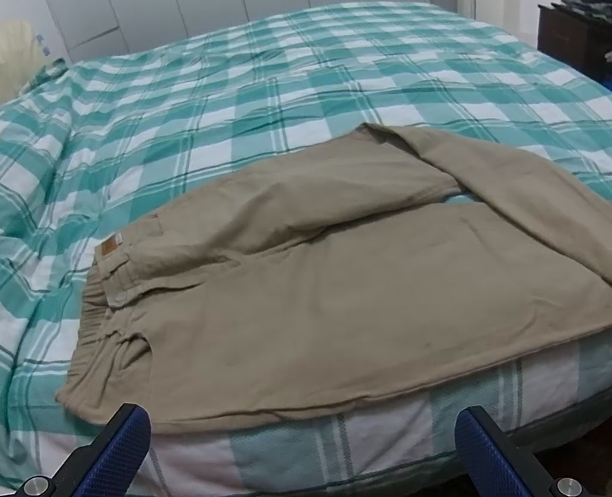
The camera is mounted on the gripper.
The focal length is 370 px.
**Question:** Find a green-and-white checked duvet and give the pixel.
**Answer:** (216,87)

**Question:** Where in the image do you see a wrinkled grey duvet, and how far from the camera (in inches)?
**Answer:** I don't see a wrinkled grey duvet.

